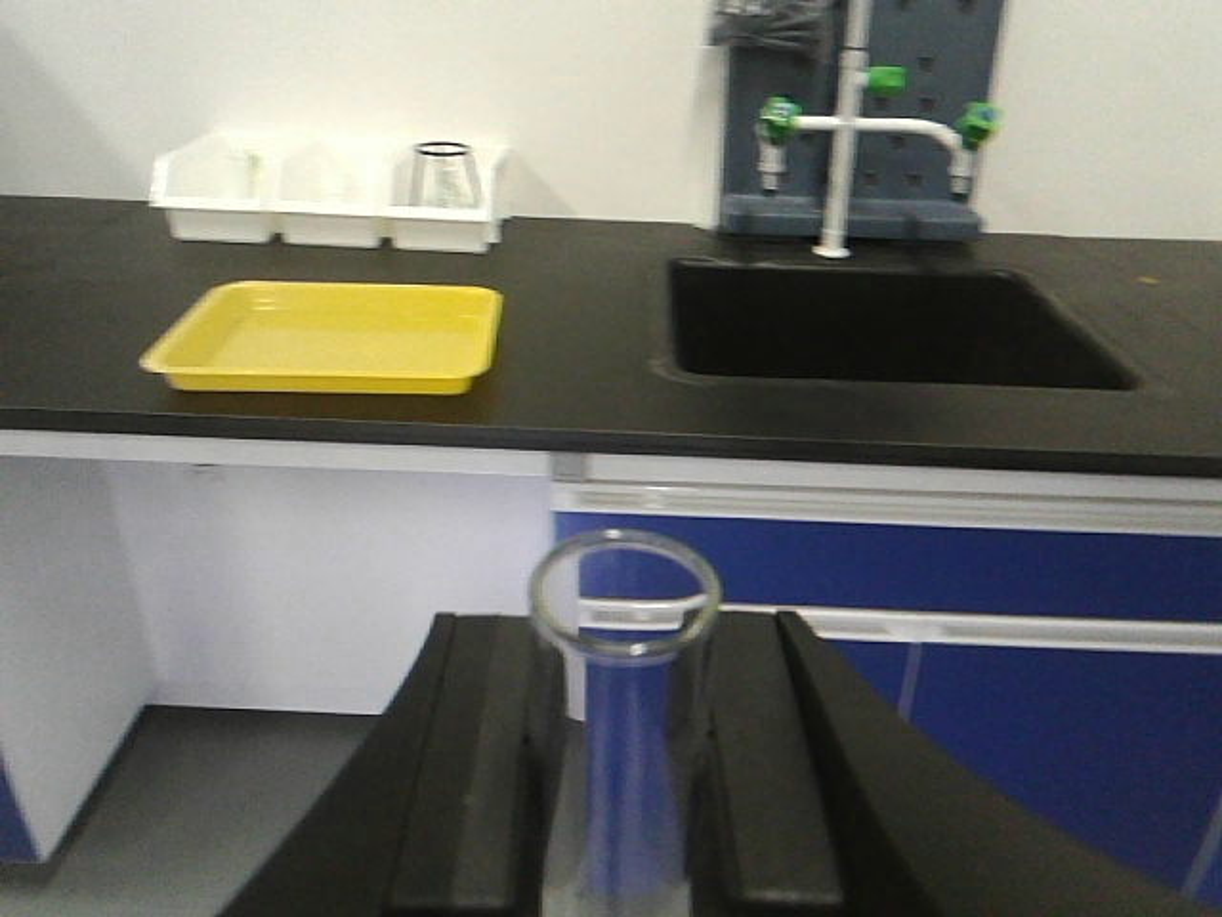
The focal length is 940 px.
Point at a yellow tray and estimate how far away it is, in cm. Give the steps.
Position in the image: (256, 335)
Opposite edges: (165, 334), (493, 340)
Apparent size = sqrt((493 - 165)^2 + (340 - 334)^2) = 328 px
True size: about 34.0 cm
Distance = focal length * true size / apparent size = 940 * 34.0 / 328 = 97.4 cm
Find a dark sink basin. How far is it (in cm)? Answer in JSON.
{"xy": [745, 319], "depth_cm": 140.2}
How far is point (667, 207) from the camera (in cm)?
155.7
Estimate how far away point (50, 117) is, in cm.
152.3
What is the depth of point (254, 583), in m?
1.468
